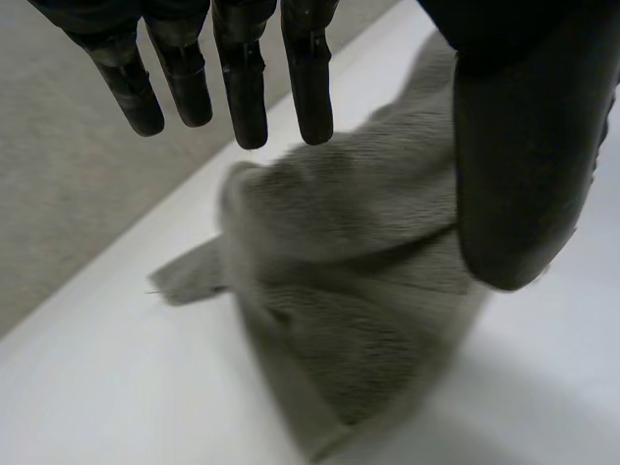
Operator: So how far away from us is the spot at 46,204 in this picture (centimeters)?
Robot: 59.2 centimeters
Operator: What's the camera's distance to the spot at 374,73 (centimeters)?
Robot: 64.8 centimeters
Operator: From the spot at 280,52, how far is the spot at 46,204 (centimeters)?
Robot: 49.9 centimeters
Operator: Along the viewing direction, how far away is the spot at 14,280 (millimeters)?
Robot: 585 millimeters
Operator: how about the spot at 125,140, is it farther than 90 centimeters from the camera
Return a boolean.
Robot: false
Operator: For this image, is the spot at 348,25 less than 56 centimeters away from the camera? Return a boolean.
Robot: false
